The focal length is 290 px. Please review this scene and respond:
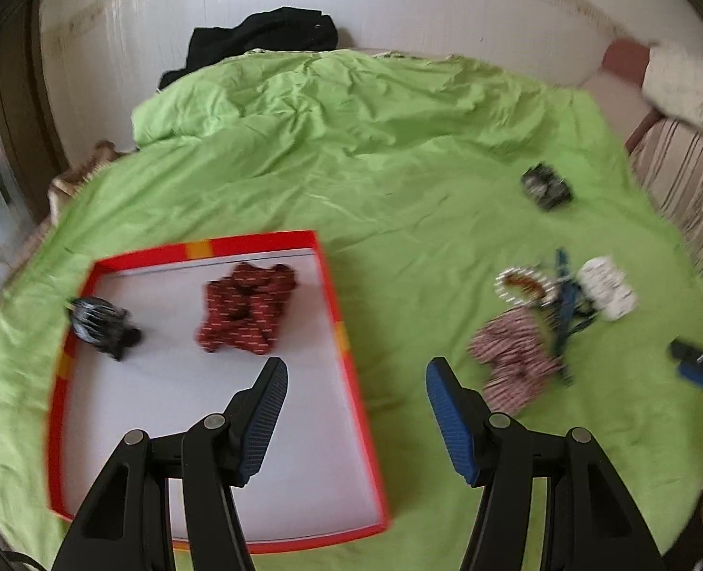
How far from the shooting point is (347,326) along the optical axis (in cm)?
24.9

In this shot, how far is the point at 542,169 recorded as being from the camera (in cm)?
40.7

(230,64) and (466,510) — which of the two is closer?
(466,510)

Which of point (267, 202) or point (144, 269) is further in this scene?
point (267, 202)

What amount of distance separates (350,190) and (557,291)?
0.963 feet

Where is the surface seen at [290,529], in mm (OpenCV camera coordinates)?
(-40, 156, 135)

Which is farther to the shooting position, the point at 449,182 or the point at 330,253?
the point at 449,182

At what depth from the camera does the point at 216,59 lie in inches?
16.60

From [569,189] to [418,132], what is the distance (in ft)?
0.96

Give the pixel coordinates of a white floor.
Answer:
[317,421]

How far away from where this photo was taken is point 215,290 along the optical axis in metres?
0.21

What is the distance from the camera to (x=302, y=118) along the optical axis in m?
0.43

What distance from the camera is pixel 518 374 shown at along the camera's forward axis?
0.640 ft

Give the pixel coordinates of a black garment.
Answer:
(261, 35)

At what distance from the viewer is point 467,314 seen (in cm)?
26.1

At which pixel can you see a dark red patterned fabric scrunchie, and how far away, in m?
(246,314), 0.217 m

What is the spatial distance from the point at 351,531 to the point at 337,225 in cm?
30.1

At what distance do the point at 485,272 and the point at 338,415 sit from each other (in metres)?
0.22

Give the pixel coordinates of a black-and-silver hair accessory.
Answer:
(101, 324)

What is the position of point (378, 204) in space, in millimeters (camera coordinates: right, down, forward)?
(34, -103, 364)

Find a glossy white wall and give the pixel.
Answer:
(432, 7)

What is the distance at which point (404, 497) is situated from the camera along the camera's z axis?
0.16 m
